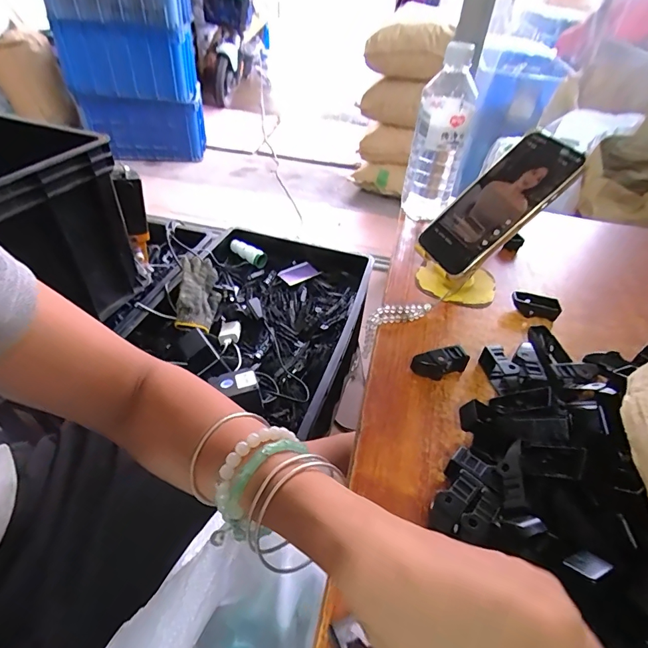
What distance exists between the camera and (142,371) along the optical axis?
0.27 meters

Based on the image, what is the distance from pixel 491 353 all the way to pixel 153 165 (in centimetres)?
225.1

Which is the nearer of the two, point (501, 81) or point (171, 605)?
point (171, 605)

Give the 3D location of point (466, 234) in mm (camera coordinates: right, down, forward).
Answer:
(151, -95, 432)

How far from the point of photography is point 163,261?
1.05 metres

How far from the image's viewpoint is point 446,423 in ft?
1.11

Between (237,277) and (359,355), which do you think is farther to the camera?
(359,355)

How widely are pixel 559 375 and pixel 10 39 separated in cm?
290.5

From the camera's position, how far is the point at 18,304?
0.21 meters

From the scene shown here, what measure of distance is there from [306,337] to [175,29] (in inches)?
73.53

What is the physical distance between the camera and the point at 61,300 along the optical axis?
0.25m

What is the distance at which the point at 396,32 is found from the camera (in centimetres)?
159.3

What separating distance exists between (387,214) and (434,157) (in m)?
1.30

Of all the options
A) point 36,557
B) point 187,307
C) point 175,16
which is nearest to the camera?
point 36,557

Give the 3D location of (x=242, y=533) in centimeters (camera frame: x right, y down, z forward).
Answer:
(-4.6, 11.8, 23.1)

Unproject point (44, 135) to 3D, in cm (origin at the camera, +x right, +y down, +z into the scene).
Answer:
(-48.4, -32.6, 71.0)

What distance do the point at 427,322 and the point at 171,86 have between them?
2163 mm

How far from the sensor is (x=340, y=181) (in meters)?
2.12

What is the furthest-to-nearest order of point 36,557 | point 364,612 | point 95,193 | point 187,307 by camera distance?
point 187,307 → point 95,193 → point 36,557 → point 364,612

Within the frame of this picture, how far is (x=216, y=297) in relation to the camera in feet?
3.07

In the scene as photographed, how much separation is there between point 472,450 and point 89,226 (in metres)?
0.76

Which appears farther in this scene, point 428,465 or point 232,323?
point 232,323

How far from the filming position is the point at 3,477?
301 millimetres
